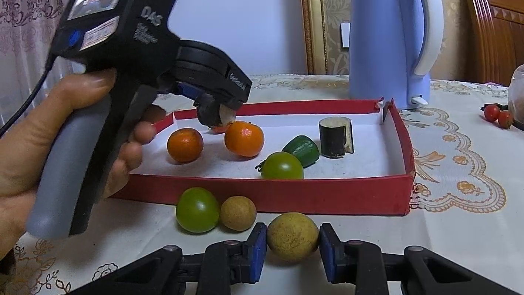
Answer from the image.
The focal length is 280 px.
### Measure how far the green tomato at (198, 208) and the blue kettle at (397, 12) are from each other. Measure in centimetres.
Straight line: 38.3 cm.

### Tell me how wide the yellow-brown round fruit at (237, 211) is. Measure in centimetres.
About 2.6 cm.

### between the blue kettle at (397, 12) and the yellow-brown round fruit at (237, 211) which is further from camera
Probably the blue kettle.

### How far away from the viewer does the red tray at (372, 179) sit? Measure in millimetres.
182 mm from the camera.

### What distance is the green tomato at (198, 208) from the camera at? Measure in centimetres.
Roughly 18.9 cm from the viewpoint.

